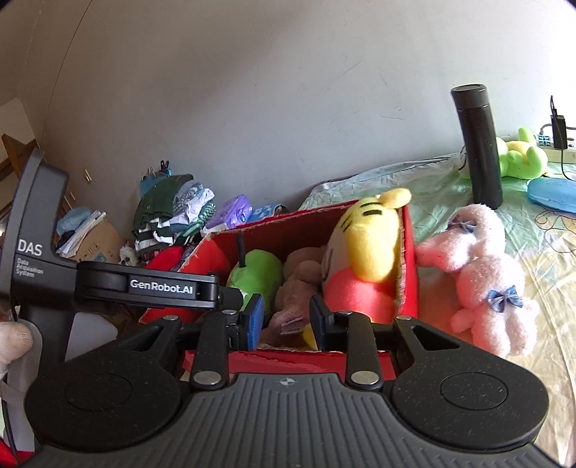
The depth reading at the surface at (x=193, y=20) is 58.9 cm.
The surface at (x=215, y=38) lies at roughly 61.5 cm from the camera.
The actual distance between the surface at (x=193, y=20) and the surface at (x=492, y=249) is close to 91.4 cm.
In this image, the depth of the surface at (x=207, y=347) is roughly 6.9 cm.
